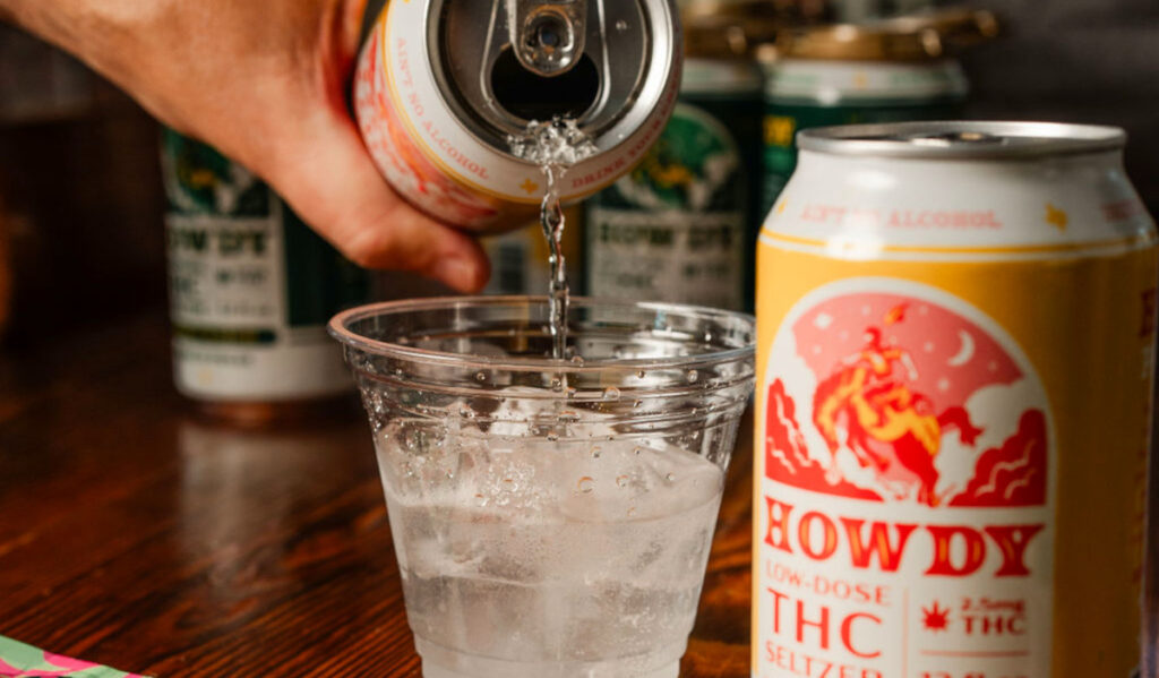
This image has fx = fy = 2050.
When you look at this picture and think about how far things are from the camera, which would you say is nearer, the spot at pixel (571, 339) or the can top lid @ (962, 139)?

the can top lid @ (962, 139)

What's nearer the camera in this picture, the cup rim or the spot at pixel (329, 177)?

the cup rim

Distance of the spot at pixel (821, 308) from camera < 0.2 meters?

no

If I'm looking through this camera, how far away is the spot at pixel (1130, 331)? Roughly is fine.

0.35 meters

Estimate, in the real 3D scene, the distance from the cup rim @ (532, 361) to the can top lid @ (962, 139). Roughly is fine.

0.09 meters

